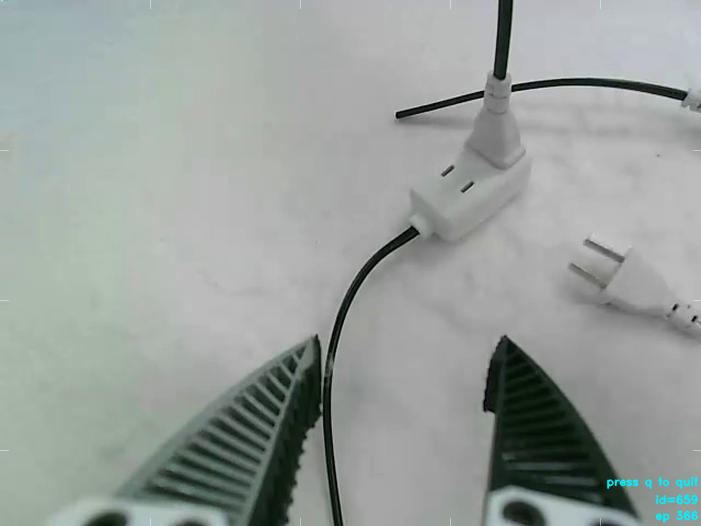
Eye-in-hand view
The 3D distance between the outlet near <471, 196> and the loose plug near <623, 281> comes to 2.6 inches.
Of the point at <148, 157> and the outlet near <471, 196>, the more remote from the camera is the point at <148, 157>.
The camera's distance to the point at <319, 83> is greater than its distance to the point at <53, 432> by 1.6 inches.
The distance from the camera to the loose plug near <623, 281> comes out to 7.5 inches.
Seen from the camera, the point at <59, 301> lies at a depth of 10.0 inches.
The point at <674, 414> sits 6.7 inches from the camera.
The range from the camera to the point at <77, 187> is 11.1 inches.
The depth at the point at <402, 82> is 10.0 inches.
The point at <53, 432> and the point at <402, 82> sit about 9.3 inches from each other.
